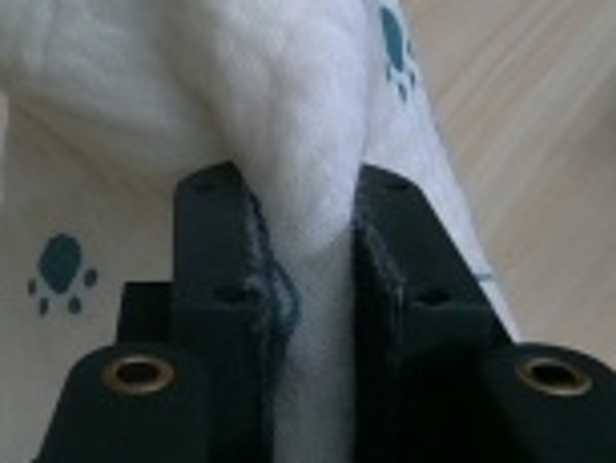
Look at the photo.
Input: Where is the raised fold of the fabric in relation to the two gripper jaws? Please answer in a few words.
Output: Between the two jaws.
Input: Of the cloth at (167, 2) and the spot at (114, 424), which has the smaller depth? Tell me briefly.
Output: The closer one is the spot at (114, 424).
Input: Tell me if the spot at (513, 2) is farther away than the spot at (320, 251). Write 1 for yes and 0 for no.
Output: 1
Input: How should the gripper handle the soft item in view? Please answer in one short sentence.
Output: Close the jaws gently on the fold and lift slowly, so that the fabric does not slip or tear.
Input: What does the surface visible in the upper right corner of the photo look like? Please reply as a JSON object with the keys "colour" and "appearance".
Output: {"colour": "light beige", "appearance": "wood-like grain"}
